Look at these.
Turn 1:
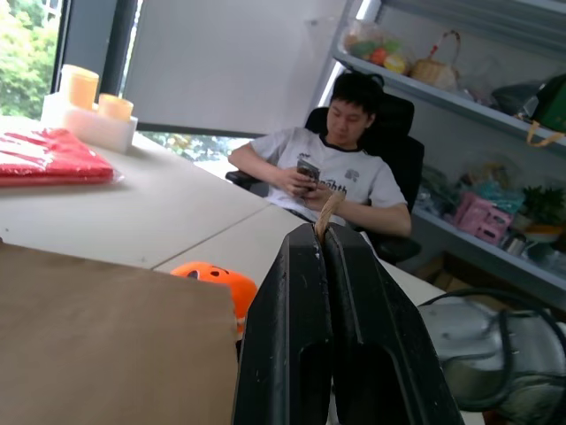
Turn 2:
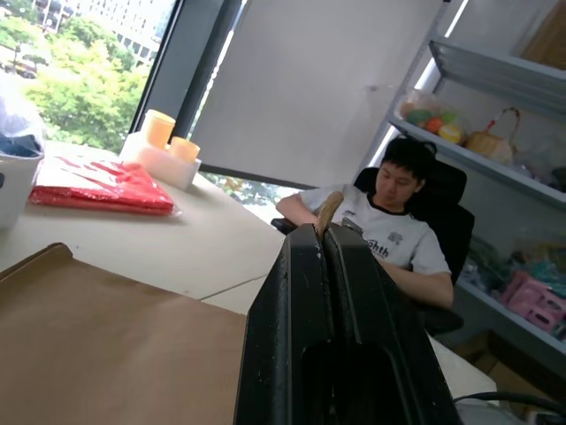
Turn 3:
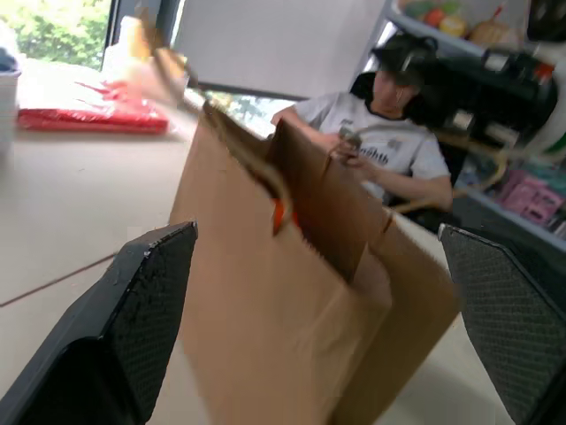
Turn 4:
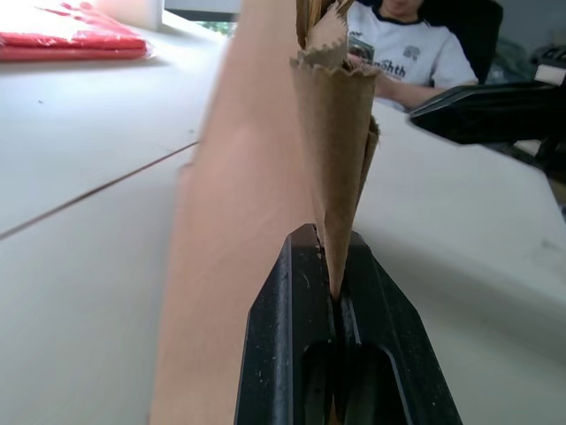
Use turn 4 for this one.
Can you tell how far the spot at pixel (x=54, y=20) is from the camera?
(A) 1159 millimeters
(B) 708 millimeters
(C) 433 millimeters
C

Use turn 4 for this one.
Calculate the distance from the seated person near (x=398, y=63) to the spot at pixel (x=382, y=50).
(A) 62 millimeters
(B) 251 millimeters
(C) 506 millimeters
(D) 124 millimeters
A

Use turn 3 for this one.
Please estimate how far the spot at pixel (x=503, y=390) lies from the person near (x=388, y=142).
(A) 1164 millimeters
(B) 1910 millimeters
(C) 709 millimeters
A

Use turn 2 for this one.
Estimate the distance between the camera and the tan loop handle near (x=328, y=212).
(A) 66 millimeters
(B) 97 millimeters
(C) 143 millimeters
B

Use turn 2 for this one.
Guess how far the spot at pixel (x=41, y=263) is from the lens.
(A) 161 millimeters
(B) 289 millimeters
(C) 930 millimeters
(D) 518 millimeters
B

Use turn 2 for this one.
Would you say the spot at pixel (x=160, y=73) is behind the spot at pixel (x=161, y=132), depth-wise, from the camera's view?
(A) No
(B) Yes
B

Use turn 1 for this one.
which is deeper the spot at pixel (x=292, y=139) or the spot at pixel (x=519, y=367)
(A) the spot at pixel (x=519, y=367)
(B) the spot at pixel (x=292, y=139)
B

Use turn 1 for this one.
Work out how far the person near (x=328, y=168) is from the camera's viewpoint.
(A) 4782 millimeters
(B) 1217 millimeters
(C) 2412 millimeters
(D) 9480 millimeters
B

